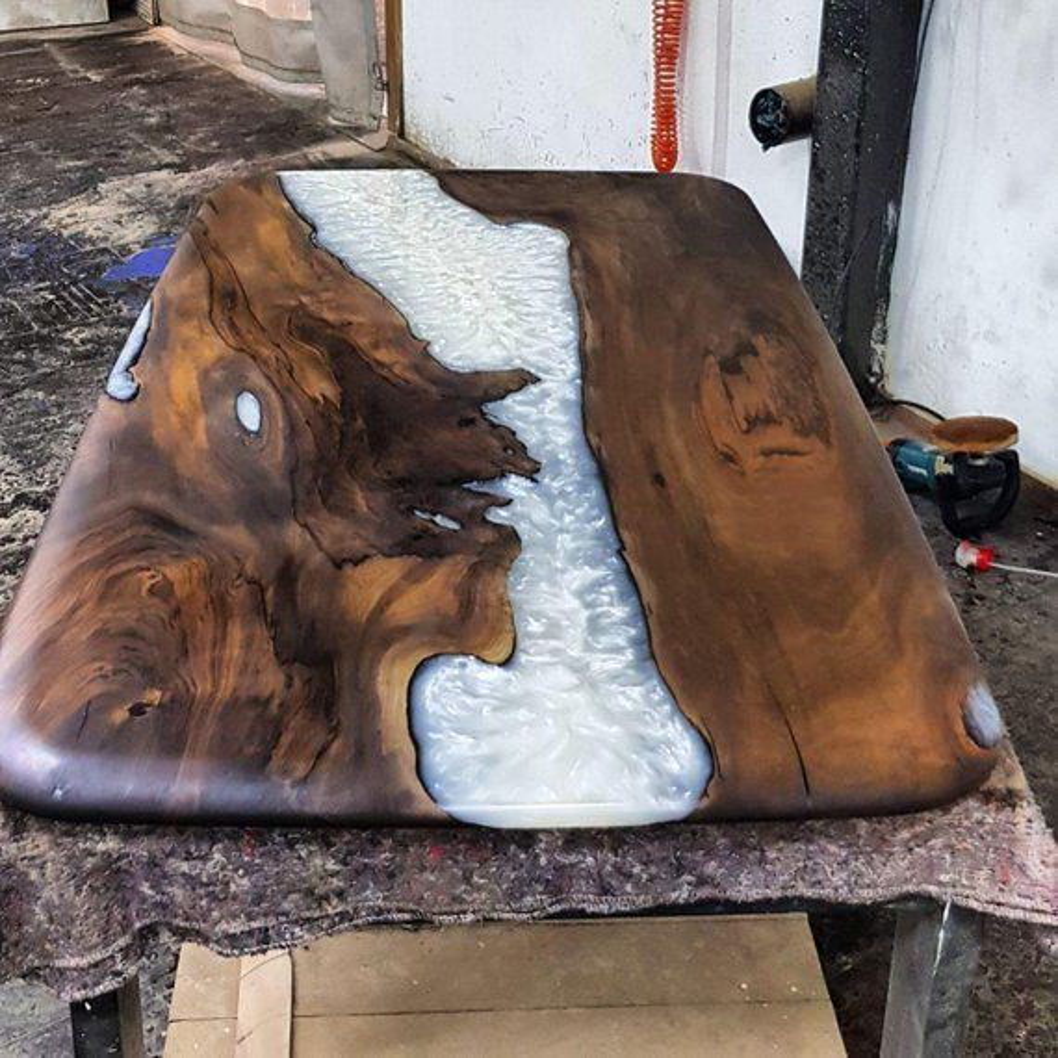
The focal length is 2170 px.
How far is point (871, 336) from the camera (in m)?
4.711
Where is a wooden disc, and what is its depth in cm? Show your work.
Position in the image: (975, 435)
Endpoints: (930, 435), (1016, 433)
Span in pixels = √((1016 − 930)² + (435 − 433)²) = 86 px
Physical span ≈ 17.0 cm
Distance = focal length × physical span ÷ span in pixels = 2170 × 17.0 ÷ 86 = 429.0 cm
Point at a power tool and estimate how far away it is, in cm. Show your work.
Position in the image: (964, 470)
Endpoints: (891, 440), (1016, 492)
Span in pixels = √((1016 − 891)² + (492 − 440)²) = 135 px
Physical span ≈ 26.9 cm
Distance = focal length × physical span ÷ span in pixels = 2170 × 26.9 ÷ 135 = 432.4 cm
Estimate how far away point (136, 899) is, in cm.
247.1
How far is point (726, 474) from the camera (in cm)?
282.6
